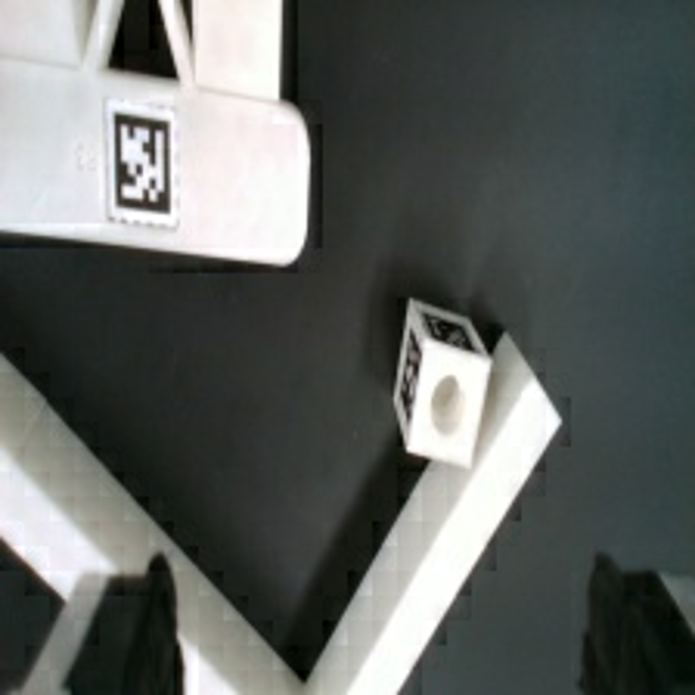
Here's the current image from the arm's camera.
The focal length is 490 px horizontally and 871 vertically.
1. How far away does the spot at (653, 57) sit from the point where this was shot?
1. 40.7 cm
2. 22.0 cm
2.
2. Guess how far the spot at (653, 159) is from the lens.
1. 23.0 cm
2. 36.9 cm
1.
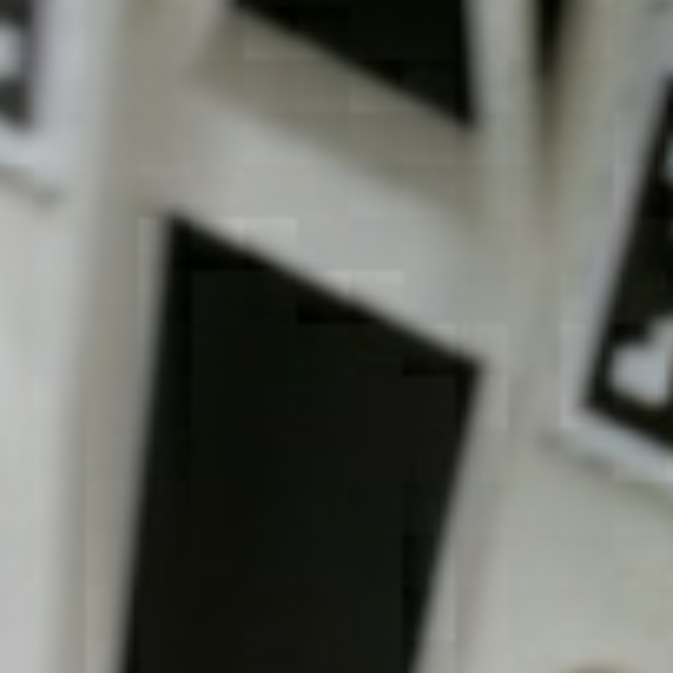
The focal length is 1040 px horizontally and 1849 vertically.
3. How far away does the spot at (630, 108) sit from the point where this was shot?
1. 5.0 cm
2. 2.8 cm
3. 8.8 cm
3.
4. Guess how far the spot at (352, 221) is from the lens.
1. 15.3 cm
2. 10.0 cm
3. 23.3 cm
2.
